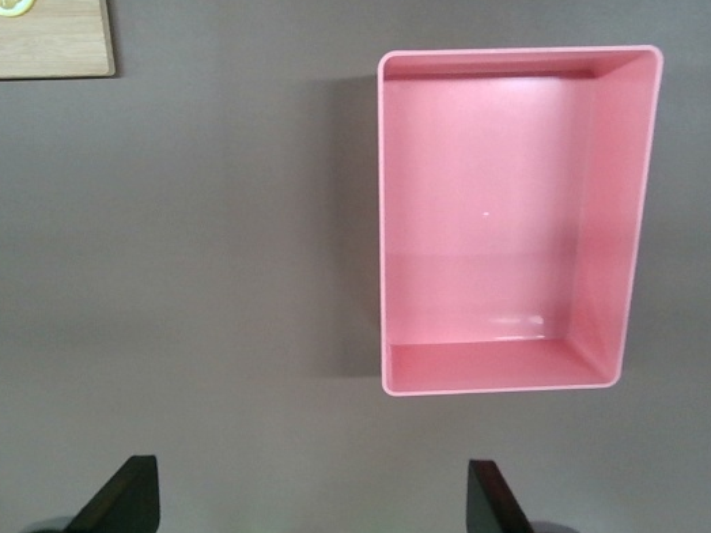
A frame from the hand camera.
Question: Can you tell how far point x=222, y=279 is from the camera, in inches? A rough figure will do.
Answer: approx. 23 inches

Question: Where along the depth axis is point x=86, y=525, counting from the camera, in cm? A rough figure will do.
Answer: approx. 11 centimeters

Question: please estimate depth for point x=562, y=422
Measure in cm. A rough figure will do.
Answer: approx. 65 centimeters

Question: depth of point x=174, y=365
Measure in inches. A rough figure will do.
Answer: approx. 24 inches

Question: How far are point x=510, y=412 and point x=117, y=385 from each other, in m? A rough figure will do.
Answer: approx. 0.48 meters

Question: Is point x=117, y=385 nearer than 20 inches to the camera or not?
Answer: no

